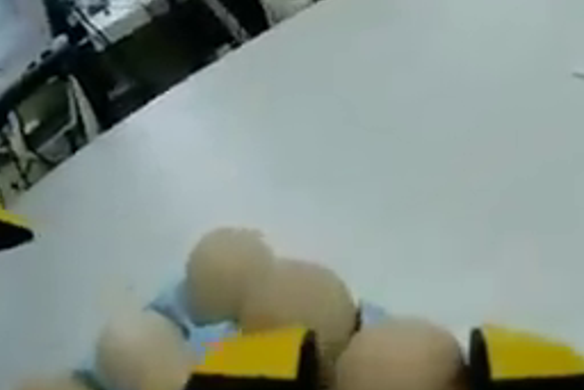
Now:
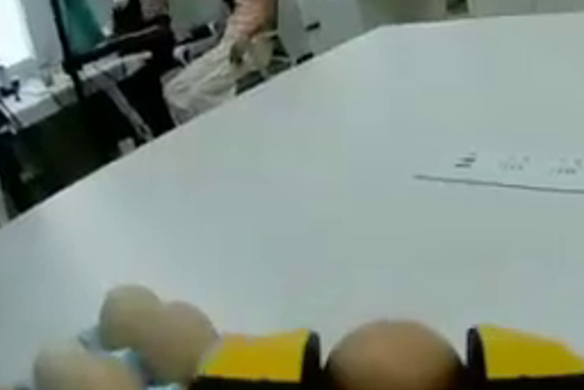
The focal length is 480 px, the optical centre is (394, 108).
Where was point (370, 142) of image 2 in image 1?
[513, 35]
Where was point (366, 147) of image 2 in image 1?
[508, 40]
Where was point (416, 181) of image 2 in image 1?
[579, 84]
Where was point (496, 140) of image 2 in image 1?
out of view
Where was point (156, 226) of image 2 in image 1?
[258, 137]
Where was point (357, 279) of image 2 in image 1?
[524, 211]
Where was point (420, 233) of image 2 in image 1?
out of view
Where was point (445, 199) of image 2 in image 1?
out of view
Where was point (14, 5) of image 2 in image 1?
out of view
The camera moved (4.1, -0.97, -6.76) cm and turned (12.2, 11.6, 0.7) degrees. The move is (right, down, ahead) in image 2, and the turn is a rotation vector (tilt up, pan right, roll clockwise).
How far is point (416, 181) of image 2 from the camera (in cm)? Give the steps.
Match in image 1: (579, 84)
Lens distortion: too large to triangulate
Depth by eye ≈ 37.9 cm
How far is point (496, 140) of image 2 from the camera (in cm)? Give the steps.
Match in image 1: out of view, so can't triangulate
Depth by eye ≈ 41.7 cm
